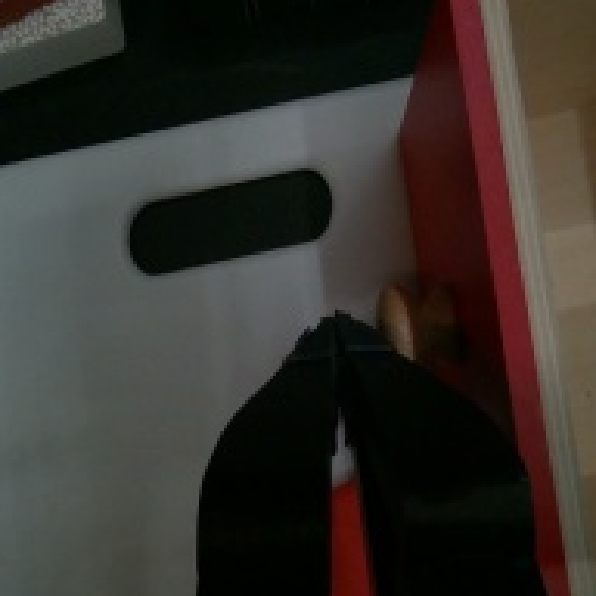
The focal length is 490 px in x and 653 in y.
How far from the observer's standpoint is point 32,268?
22.6 centimetres

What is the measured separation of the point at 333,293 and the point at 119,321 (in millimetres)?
98

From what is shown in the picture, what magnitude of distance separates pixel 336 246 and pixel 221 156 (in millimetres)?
61

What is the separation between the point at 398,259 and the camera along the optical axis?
0.216m

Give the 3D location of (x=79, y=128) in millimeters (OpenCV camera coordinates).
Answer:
(-104, -61, 231)

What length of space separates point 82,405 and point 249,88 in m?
0.133

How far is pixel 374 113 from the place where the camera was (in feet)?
0.722

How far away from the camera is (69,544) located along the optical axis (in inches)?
8.49

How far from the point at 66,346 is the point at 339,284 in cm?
12.6

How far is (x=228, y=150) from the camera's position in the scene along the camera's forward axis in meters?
0.223

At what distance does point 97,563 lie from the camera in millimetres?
214

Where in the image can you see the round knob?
(411,324)

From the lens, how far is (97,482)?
8.55 inches

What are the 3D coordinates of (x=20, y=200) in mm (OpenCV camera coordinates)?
(-129, -34, 225)

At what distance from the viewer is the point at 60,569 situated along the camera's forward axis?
0.706ft
